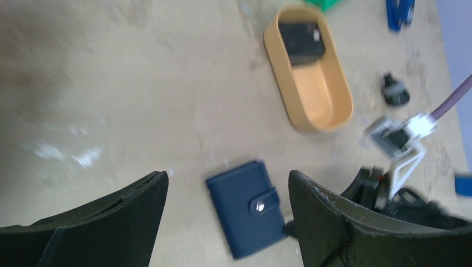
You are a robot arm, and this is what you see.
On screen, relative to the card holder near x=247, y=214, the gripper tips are higher.
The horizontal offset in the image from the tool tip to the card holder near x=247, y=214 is 1.8 cm right.
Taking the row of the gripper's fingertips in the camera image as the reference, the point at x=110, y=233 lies below it.
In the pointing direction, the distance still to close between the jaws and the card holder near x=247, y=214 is 4.2 cm.
